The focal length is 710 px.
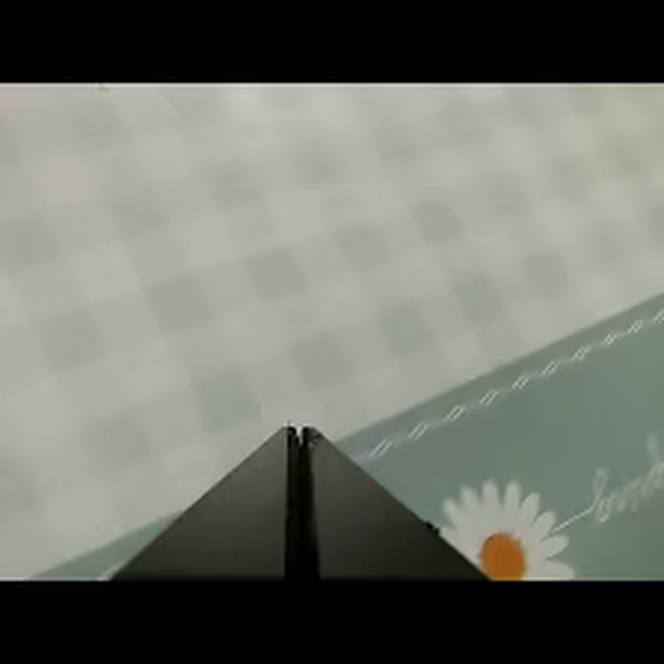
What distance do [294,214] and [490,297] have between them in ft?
0.561

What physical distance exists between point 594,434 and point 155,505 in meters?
0.341

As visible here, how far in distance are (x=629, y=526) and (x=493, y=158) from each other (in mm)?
321

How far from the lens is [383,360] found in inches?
20.70

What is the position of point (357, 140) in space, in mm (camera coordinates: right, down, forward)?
(39, -164, 575)

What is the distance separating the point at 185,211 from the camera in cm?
50.7

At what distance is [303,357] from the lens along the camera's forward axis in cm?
50.8

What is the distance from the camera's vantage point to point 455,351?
546 mm

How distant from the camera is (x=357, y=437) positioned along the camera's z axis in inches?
19.76

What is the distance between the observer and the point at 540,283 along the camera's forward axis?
591mm

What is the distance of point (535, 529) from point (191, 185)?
35.4 centimetres

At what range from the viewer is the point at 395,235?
562mm

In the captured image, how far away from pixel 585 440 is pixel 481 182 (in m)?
0.229

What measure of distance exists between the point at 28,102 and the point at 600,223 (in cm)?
46.9

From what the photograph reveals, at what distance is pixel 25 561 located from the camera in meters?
0.421

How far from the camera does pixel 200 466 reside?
18.29 inches

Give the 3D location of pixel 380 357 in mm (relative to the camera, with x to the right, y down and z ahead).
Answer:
(53, 10, 526)

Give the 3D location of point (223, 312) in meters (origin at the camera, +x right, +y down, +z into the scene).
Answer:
(-0.060, -0.022, 0.499)
